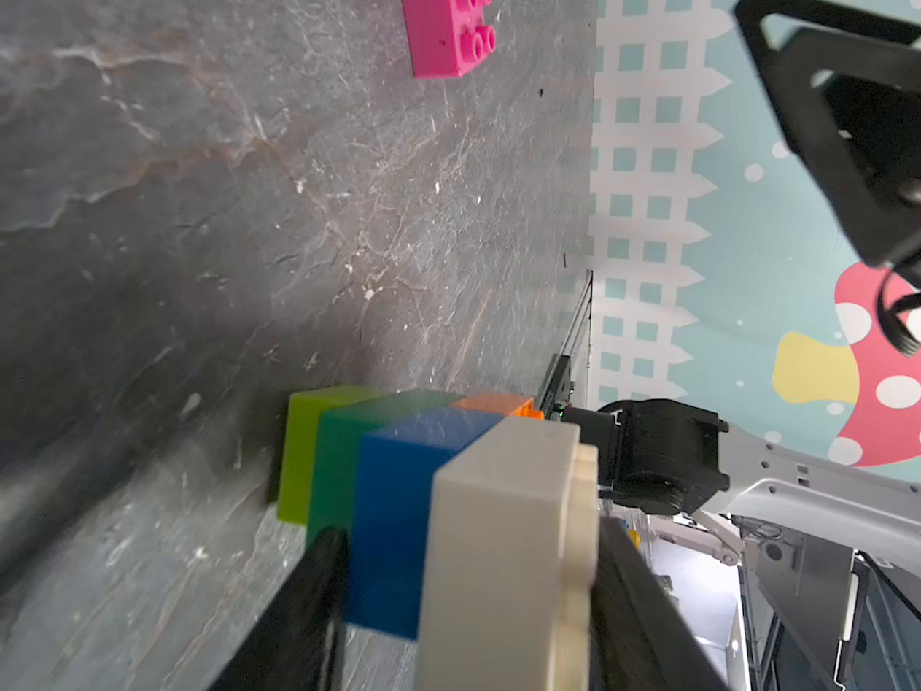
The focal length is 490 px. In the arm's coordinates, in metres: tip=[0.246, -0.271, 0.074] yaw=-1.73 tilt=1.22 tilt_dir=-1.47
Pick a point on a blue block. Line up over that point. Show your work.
Blue block: at (404, 449)
Going straight down, the gripper lands at: (404, 540)
Offset right in the image ≈ 0.006 m
Offset up in the image ≈ 0.016 m
Image right, in the arm's axes = (cos(yaw), sin(yaw)) = (cos(-1.73), sin(-1.73)) = (-0.159, -0.987)
Image up, in the arm's axes = (-sin(yaw), cos(yaw)) = (0.987, -0.159)
Move = offset right × image right + offset up × image up = 0.006 × (-0.159, -0.987) + 0.016 × (0.987, -0.159) = (0.015, -0.008) m
Goal = tip + move = (0.246, -0.271) + (0.015, -0.008) = (0.261, -0.279) m
Distance to move = √(0.015² + (-0.008)²) = 0.017 m
Lined up before the move (within 0.02 m)? 0.017 < 0.02, so yes
